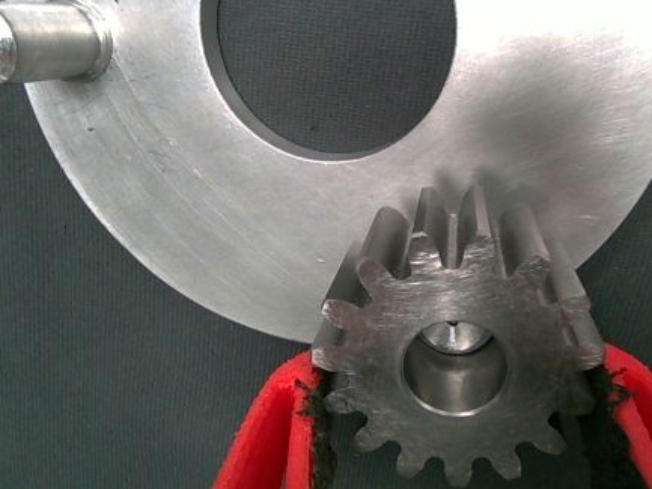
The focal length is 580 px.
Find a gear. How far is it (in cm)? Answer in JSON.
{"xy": [460, 337], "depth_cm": 9.1}
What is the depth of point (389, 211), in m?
0.110
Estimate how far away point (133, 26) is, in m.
0.113
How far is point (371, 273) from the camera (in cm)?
7.8
